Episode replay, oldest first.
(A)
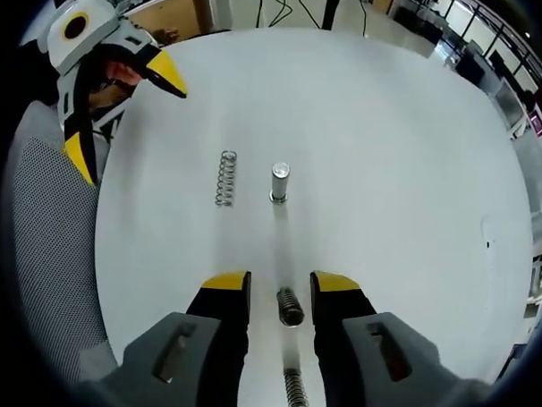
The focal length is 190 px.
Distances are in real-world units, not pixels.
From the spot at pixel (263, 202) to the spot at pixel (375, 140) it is 167 mm.
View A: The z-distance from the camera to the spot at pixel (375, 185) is 191 mm.
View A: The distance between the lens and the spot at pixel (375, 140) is 211 mm.
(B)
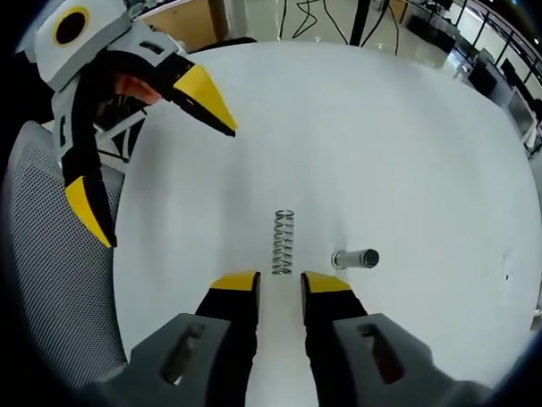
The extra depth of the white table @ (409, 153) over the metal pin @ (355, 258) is 84 mm.
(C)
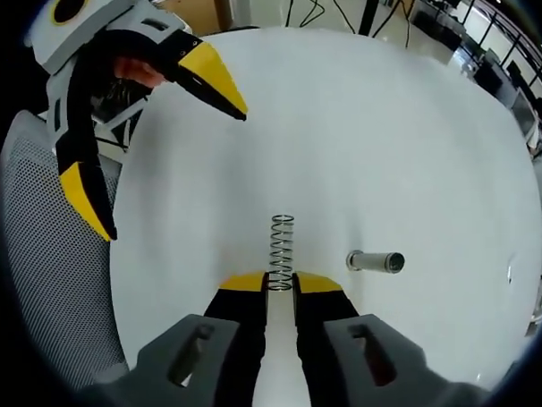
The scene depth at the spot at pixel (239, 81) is 203 mm.
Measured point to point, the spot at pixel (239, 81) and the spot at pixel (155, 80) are 121 mm apart.
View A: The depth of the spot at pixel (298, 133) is 209 mm.
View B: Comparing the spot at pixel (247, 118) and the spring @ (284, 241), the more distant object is the spot at pixel (247, 118).
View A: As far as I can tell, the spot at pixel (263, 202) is 183 mm from the camera.
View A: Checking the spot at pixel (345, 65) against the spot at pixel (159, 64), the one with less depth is the spot at pixel (159, 64).
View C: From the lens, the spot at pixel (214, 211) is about 154 mm away.
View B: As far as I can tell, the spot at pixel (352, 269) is 145 mm from the camera.
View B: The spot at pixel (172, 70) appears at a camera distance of 83 mm.
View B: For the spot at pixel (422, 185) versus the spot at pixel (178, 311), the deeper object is the spot at pixel (422, 185).
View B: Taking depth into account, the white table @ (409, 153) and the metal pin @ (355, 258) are 176 mm apart.
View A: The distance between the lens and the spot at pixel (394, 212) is 181 mm.
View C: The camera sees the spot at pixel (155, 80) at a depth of 110 mm.
